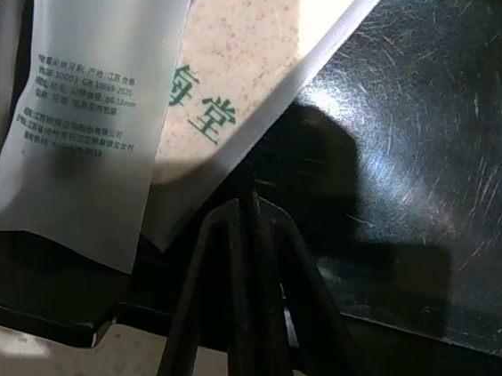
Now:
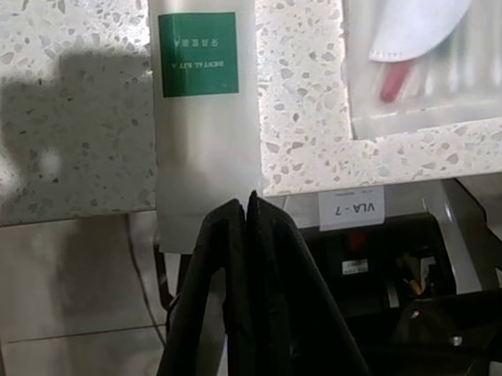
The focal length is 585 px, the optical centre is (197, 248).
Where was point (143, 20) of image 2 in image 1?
out of view
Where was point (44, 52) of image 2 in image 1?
out of view
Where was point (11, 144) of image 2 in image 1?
out of view
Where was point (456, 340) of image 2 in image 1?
out of view
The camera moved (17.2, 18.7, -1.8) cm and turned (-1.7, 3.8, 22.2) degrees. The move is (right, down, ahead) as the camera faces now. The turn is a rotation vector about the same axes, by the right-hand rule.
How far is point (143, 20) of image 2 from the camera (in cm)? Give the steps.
Same point in image 1: out of view, so can't triangulate
Depth by eye ~ 21.2 cm
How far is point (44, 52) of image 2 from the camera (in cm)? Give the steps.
Same point in image 1: out of view, so can't triangulate
Depth by eye ~ 21.1 cm
